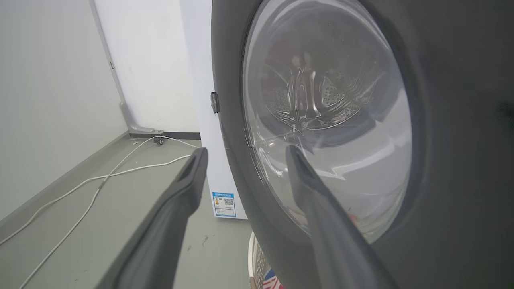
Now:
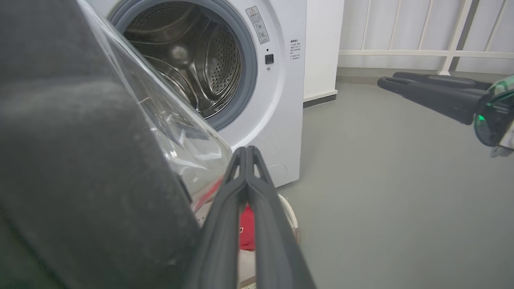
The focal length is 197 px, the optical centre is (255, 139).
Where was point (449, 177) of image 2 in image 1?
out of view
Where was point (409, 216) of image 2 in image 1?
out of view
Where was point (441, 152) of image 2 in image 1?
out of view
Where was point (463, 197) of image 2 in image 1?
out of view
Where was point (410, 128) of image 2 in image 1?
out of view
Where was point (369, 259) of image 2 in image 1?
out of view
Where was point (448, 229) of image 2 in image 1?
out of view
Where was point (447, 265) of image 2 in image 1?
out of view
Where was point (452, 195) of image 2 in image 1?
out of view
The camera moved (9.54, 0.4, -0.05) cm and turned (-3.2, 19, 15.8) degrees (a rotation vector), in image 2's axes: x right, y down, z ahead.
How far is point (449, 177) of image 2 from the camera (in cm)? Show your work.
Match in image 1: out of view, so can't triangulate
Depth ≈ 70.0 cm
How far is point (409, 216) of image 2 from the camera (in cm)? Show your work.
Match in image 1: out of view, so can't triangulate
Depth ≈ 59.8 cm
